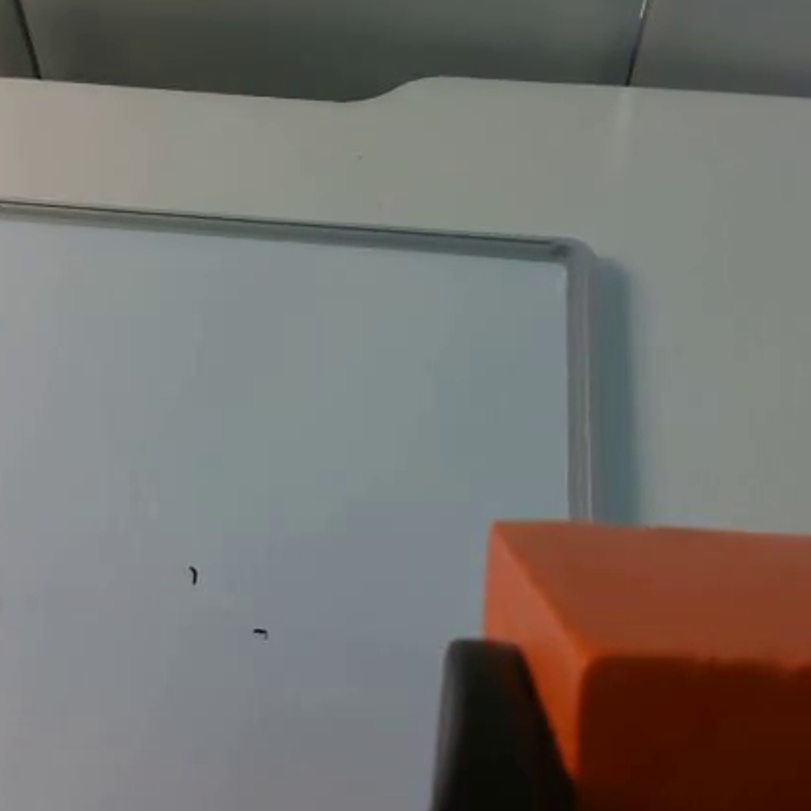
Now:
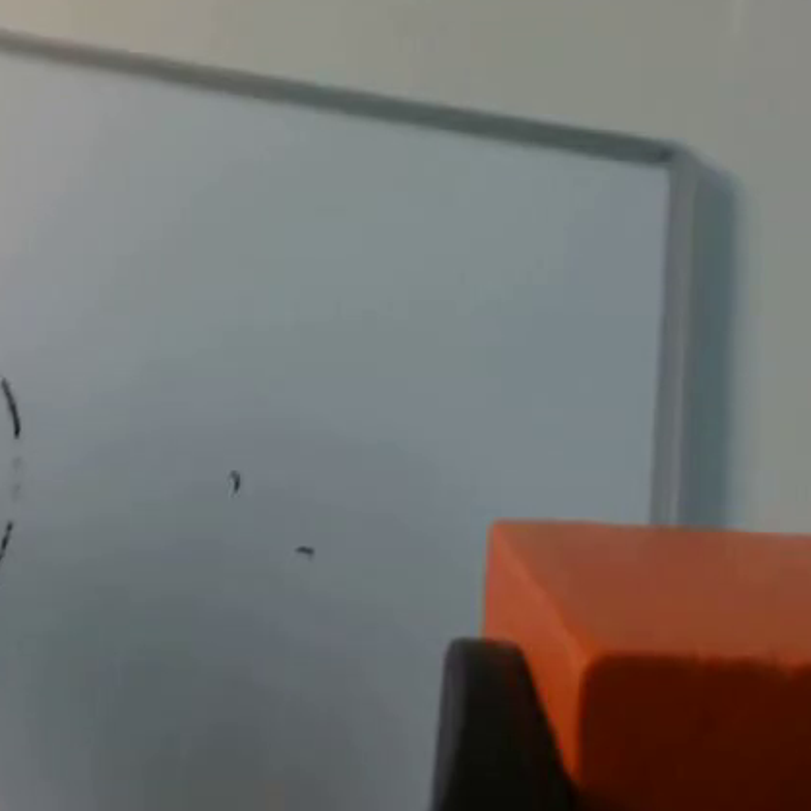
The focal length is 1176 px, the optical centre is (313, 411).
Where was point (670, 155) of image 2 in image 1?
[565, 250]
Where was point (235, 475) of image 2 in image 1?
[192, 569]
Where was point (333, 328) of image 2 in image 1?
[277, 430]
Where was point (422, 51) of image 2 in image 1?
[342, 182]
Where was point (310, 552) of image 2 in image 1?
[264, 632]
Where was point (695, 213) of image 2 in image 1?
[598, 300]
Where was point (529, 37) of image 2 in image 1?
[436, 162]
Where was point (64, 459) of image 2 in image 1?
[36, 571]
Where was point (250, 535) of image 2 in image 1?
[211, 624]
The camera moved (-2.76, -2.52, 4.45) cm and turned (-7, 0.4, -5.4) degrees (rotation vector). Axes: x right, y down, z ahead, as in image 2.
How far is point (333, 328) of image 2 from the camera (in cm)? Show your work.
Match in image 1: (277, 430)
Lens distortion: small
With the camera's turn undone = (277, 430) rotated by (7, -0.4, 5.4) degrees = (274, 282)
Shift in x = 274 - 333 = -59 px
Pixels from centre = 274 - 313 = -39 px
Depth = (focal length * move right - pixels from centre * move ahead) / shift = (1176 * (-2.76) - (-39) * 4.45) / (-59) = (-3245.76 - (-173.55)) / (-59) = -3072.21 / (-59) = 52.1 cm
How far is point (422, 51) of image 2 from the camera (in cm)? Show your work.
Match in image 1: (342, 182)
Lens distortion: small
With the camera's turn undone = (342, 182) rotated by (7, -0.4, 5.4) degrees = (364, 32)
Shift in x = 364 - 422 = -58 px
Pixels from centre = 364 - 313 = 51 px
Depth = (focal length * move right - pixels from centre * move ahead) / shift = (1176 * (-2.76) - 51 * 4.45) / (-58) = (-3245.76 - 226.95) / (-58) = -3472.71 / (-58) = 59.9 cm
